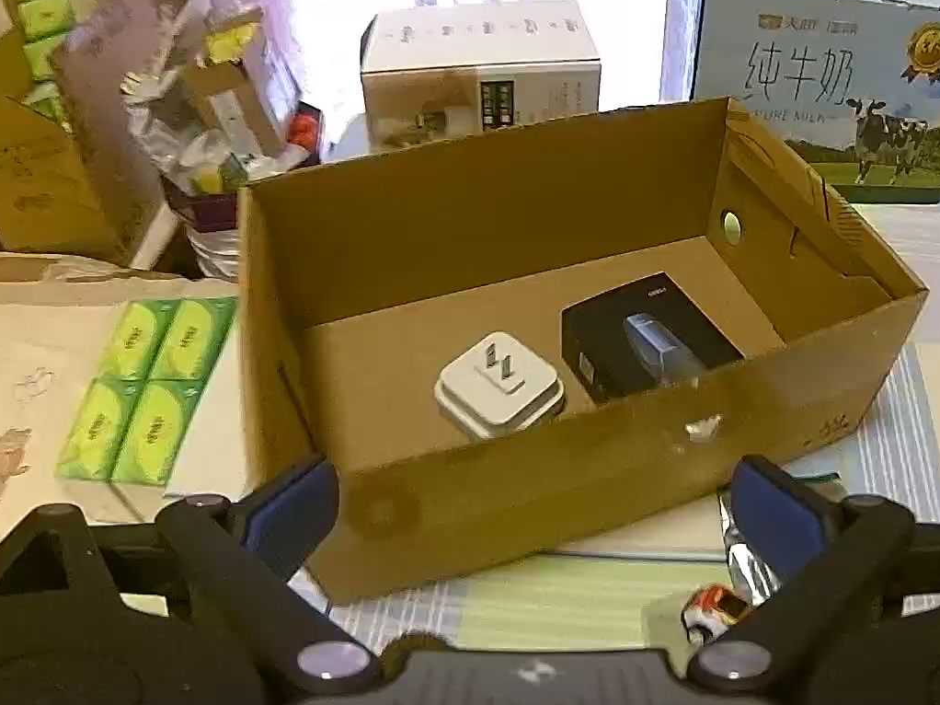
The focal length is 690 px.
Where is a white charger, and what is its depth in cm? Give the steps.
Location: (496, 391)
Edges: (457, 422), (542, 359)
Size in pixels = √((542 − 457)² + (422 − 359)²) = 106 px
Physical size ≈ 6.2 cm
Depth = focal length × physical size ÷ size in pixels = 690 × 6.2 ÷ 106 = 40.4 cm
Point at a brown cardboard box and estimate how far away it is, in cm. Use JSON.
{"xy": [454, 241], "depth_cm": 45.1}
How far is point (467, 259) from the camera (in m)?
0.465
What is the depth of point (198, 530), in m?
0.083
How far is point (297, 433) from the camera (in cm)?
33.8
